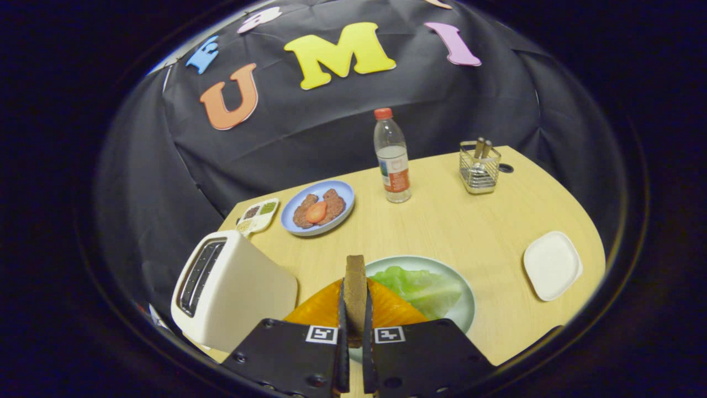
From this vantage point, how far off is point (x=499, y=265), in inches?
about 8 in

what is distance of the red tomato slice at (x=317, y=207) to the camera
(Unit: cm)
about 44 cm

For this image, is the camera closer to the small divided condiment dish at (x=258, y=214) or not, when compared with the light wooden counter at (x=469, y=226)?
no

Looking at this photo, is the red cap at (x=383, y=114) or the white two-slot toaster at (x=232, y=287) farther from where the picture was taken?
the red cap

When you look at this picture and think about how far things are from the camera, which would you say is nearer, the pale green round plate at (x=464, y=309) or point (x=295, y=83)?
the pale green round plate at (x=464, y=309)

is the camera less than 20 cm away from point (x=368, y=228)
no

